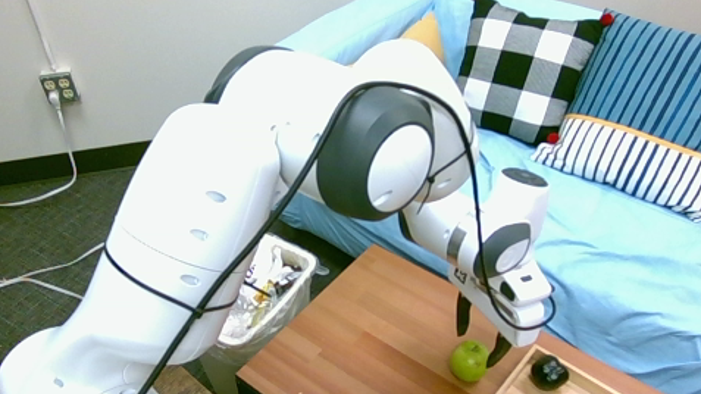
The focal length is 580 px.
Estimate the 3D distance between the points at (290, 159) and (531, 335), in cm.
57.4
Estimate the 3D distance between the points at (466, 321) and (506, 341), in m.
0.107
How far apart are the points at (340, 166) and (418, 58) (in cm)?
16.1
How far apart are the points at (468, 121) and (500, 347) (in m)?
0.492
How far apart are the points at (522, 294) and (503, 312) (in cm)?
6.6
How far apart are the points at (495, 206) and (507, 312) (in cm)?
19.5
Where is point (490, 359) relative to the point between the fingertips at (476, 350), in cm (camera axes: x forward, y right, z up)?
-5.1, 0.9, -0.9
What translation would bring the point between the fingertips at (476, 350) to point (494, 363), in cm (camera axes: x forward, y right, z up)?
-4.6, 1.8, -1.7
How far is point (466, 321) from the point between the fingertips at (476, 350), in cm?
5.5
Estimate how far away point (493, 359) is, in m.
0.978
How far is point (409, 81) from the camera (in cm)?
51.6
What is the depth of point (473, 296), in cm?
98.1
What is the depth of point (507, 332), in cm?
91.4
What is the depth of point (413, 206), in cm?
81.2
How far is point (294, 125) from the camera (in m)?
0.461
